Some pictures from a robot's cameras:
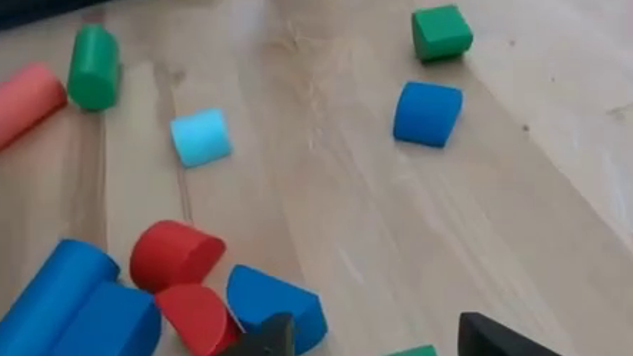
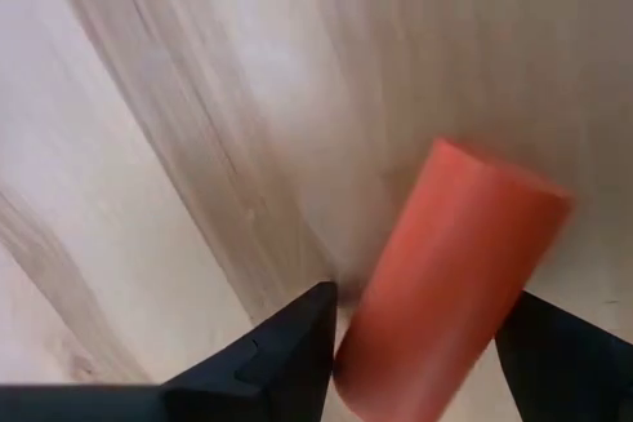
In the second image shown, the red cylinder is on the right.
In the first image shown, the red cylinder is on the left.
